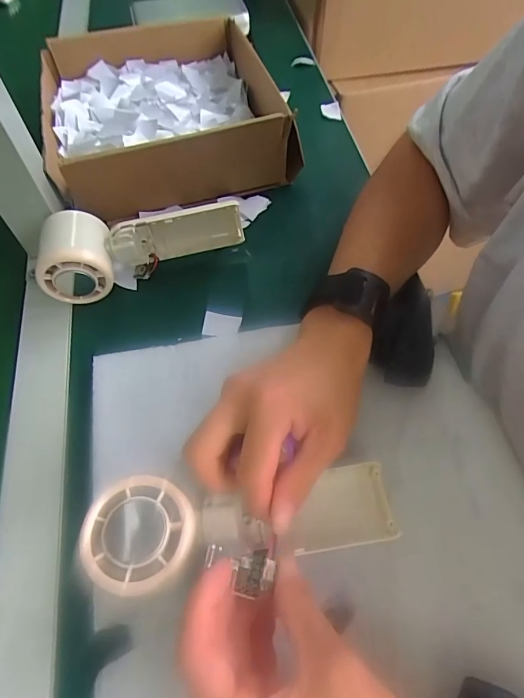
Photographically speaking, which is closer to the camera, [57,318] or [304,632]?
[304,632]

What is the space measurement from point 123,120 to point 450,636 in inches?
18.28

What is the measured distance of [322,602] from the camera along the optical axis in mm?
243

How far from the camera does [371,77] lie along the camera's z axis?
64.2cm

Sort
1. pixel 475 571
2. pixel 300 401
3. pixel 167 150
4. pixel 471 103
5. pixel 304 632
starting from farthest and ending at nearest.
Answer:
1. pixel 167 150
2. pixel 471 103
3. pixel 475 571
4. pixel 300 401
5. pixel 304 632

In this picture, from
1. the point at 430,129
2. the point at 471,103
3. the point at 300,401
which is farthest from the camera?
the point at 430,129

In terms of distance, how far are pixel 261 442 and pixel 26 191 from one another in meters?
0.275

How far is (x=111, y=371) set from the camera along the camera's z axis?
0.309 metres

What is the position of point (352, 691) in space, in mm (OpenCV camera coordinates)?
(35, 133, 162)

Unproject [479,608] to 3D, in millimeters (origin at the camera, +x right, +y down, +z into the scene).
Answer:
(123, 147, 237)

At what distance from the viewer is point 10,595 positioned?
0.811ft

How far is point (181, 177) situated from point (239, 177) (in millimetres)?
56

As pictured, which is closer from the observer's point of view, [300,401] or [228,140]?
[300,401]

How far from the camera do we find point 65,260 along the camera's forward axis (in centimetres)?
31.0

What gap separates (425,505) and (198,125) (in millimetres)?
389

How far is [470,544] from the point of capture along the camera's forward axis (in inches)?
9.96

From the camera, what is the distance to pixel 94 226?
1.137 ft

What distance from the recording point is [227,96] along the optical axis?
447mm

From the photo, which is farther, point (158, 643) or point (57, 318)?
point (57, 318)

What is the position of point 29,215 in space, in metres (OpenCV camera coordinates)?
(-0.191, -0.110, 0.344)

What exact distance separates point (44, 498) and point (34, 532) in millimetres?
21

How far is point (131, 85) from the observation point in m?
0.439

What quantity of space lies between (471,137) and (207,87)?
305 millimetres
